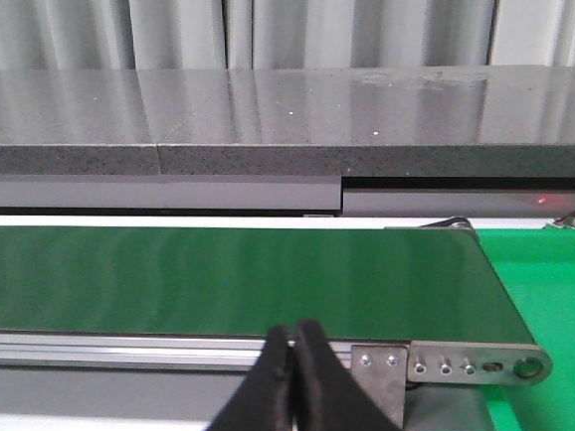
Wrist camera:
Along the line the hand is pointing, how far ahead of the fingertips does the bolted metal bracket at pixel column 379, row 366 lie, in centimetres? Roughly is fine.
15 cm
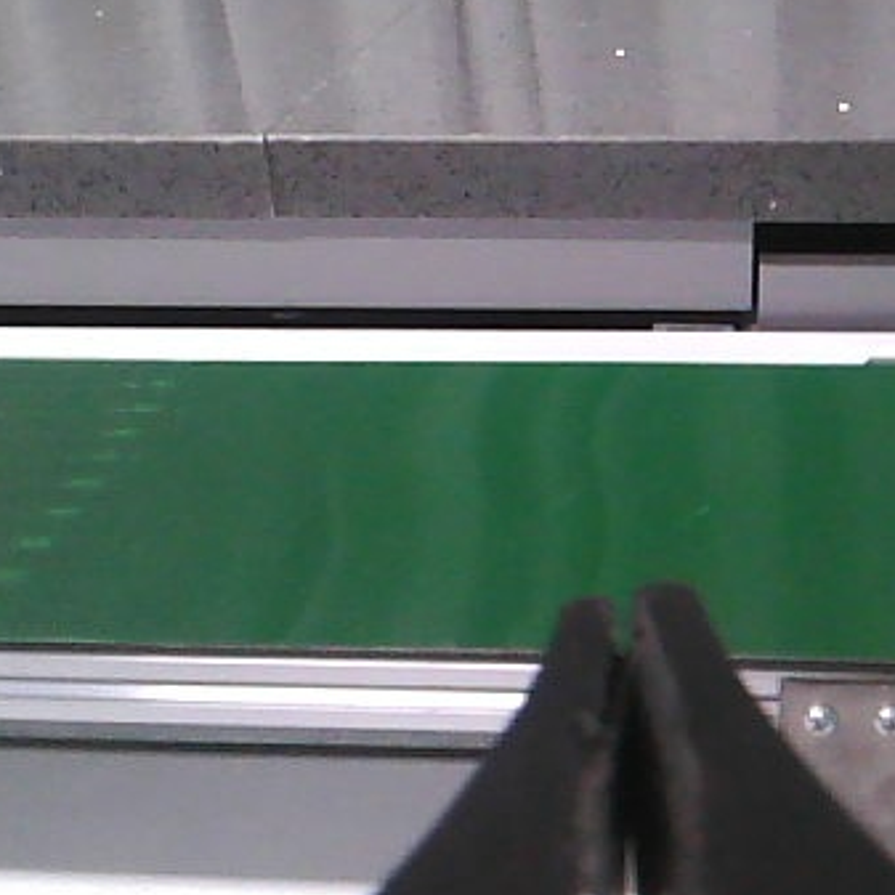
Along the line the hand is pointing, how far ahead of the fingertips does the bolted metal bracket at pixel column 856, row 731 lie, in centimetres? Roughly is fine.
15 cm
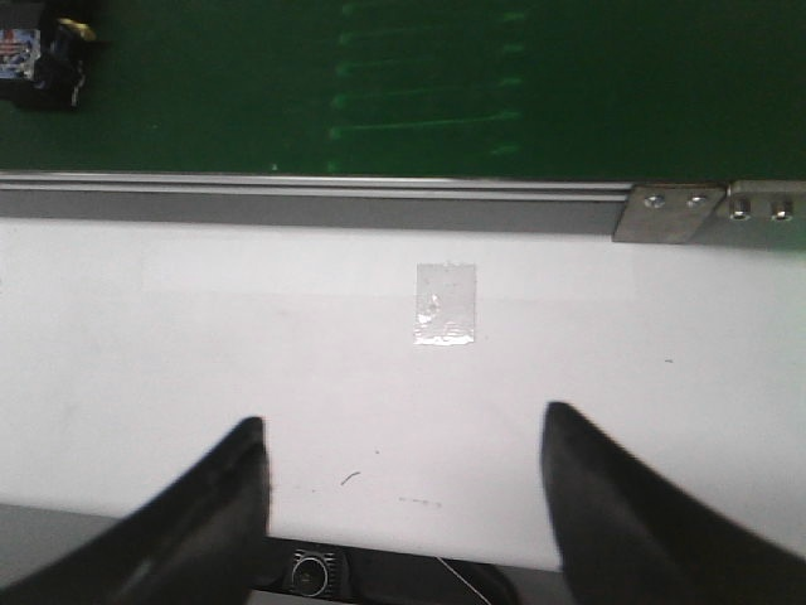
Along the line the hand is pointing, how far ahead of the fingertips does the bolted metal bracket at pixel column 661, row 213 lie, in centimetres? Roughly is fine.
16 cm
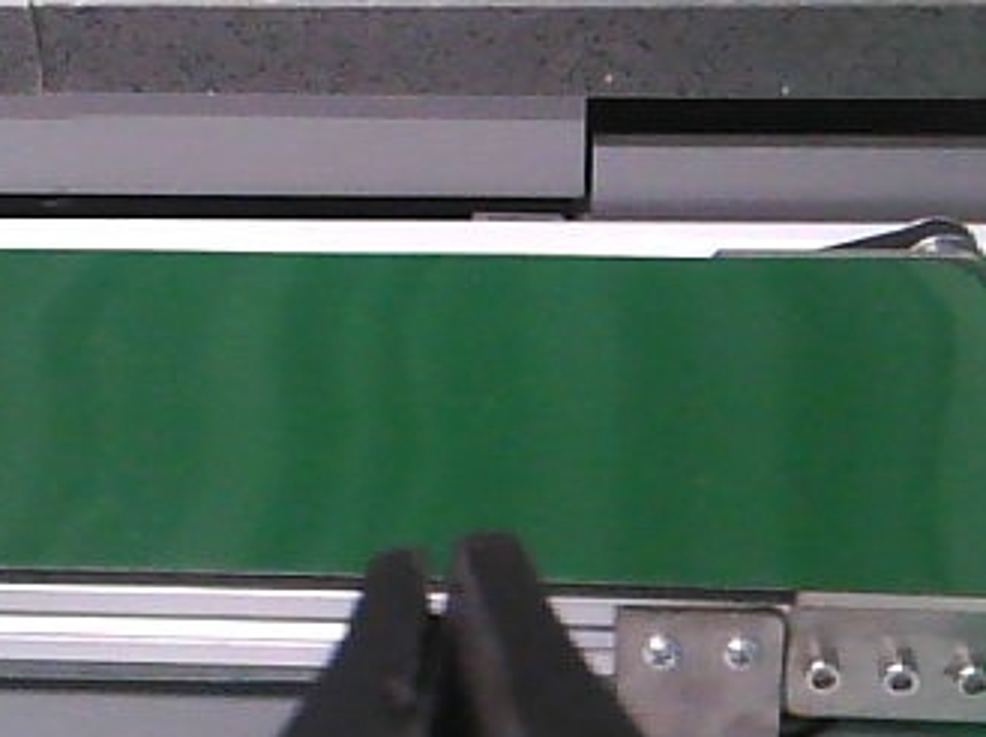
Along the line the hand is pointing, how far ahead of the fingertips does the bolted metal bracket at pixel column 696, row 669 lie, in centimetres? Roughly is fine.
15 cm
